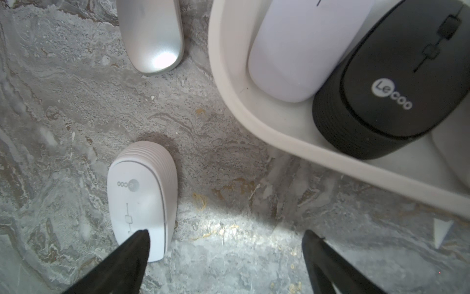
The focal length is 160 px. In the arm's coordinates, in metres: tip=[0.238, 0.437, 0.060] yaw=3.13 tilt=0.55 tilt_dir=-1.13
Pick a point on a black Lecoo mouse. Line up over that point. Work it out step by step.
Black Lecoo mouse: at (394, 89)
Spot straight below the gripper: (240, 210)
Error right in the picture ≈ 0.088 m
Error up in the picture ≈ 0.078 m
Picture right, in the arm's axes = (cos(yaw), sin(yaw)) = (cos(3.13), sin(3.13)) = (-1.000, 0.012)
Picture up, in the arm's axes = (-sin(yaw), cos(yaw)) = (-0.012, -1.000)
Move = error right * picture right + error up * picture up = 0.088 * (-1.000, 0.012) + 0.078 * (-0.012, -1.000) = (-0.089, -0.077) m
Target = tip + move = (0.238, 0.437) + (-0.089, -0.077) = (0.149, 0.360) m
Distance to move = sqrt((-0.089)^2 + (-0.077)^2) = 0.118 m
Lined up already (within 0.02 m)? 0.118 >= 0.02, so no
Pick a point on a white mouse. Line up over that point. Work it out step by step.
White mouse: at (142, 198)
Spot straight below the gripper: (240, 210)
Error right in the picture ≈ -0.075 m
Error up in the picture ≈ 0.011 m
Picture right, in the arm's axes = (cos(yaw), sin(yaw)) = (cos(3.13), sin(3.13)) = (-1.000, 0.012)
Picture up, in the arm's axes = (-sin(yaw), cos(yaw)) = (-0.012, -1.000)
Move = error right * picture right + error up * picture up = -0.075 * (-1.000, 0.012) + 0.011 * (-0.012, -1.000) = (0.075, -0.012) m
Target = tip + move = (0.238, 0.437) + (0.075, -0.012) = (0.313, 0.425) m
Distance to move = sqrt(0.075^2 + (-0.012)^2) = 0.076 m
Lined up already (within 0.02 m)? 0.076 >= 0.02, so no
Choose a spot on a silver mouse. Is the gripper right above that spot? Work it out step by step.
Silver mouse: at (155, 38)
Spot straight below the gripper: (240, 210)
Error right in the picture ≈ -0.070 m
Error up in the picture ≈ 0.136 m
Picture right, in the arm's axes = (cos(yaw), sin(yaw)) = (cos(3.13), sin(3.13)) = (-1.000, 0.012)
Picture up, in the arm's axes = (-sin(yaw), cos(yaw)) = (-0.012, -1.000)
Move = error right * picture right + error up * picture up = -0.070 * (-1.000, 0.012) + 0.136 * (-0.012, -1.000) = (0.068, -0.137) m
Target = tip + move = (0.238, 0.437) + (0.068, -0.137) = (0.306, 0.300) m
Distance to move = sqrt(0.068^2 + (-0.137)^2) = 0.153 m
Lined up (within 0.02 m)? 0.153 >= 0.02, so no
